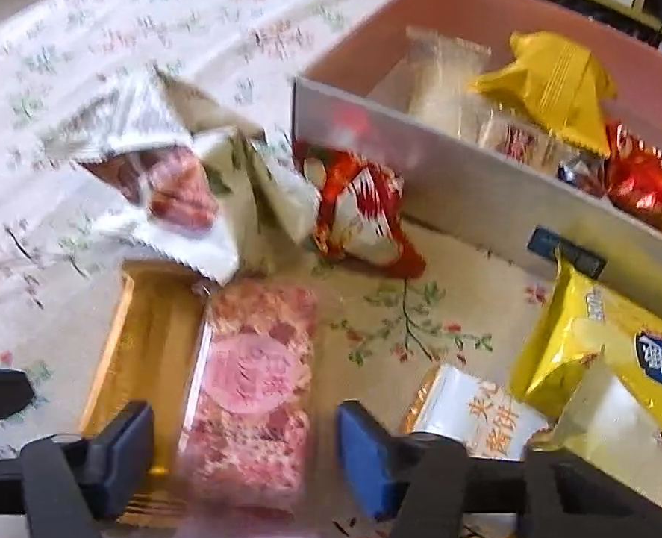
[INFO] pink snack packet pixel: column 256, row 389
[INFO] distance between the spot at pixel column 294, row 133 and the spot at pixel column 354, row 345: 0.098 m
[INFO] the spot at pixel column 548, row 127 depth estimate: 0.239 m
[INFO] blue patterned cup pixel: blue patterned cup not found
